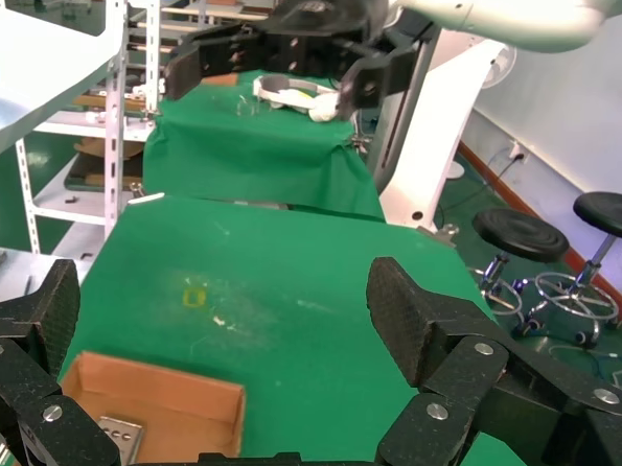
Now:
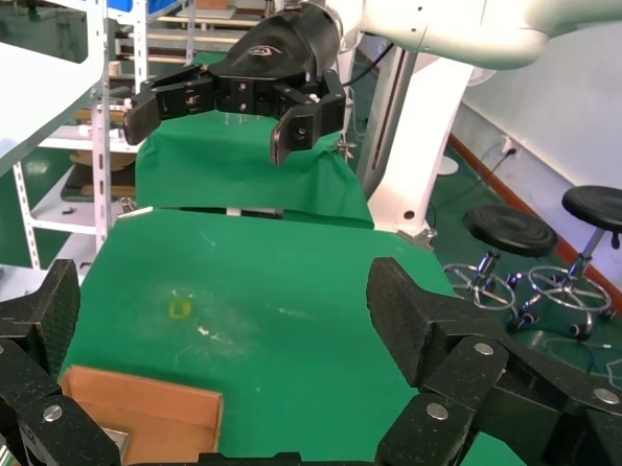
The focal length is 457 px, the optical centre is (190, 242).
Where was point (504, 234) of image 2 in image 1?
[514, 238]
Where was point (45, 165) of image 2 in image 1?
[47, 155]
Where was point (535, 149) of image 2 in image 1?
[544, 155]
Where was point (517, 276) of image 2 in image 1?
[523, 282]
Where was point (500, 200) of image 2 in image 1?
[506, 205]
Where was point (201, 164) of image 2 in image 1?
[211, 155]
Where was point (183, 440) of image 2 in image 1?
[199, 435]
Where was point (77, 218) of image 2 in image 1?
[81, 207]
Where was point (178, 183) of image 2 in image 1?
[186, 173]
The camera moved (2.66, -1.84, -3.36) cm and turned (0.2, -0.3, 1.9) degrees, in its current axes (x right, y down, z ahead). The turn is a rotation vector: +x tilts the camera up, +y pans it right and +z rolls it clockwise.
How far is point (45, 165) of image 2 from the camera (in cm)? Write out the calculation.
Same point in image 1: (47, 155)
Lens distortion: small
Corrected for the turn = (47, 155) rotated by (-0.2, 0.3, -1.9) degrees = (47, 162)
Shift in y = 162 - 165 = -3 px, too small to triangulate
Depth by eye: about 286.6 cm
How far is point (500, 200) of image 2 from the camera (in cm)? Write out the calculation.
Same point in image 1: (506, 205)
Lens distortion: small
Corrected for the turn = (506, 205) rotated by (-0.2, 0.3, -1.9) degrees = (508, 196)
Shift in x = 508 - 500 = 8 px, too small to triangulate
Depth by eye: about 278.3 cm
